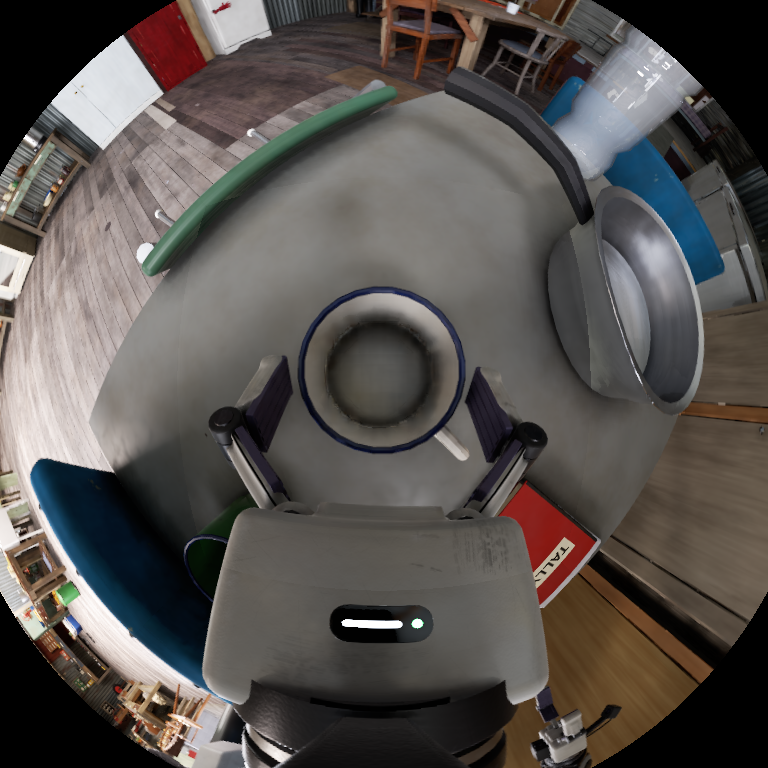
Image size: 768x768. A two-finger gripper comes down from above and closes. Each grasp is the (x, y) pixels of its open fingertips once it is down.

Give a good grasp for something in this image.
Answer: [[369, 281], [369, 339]]

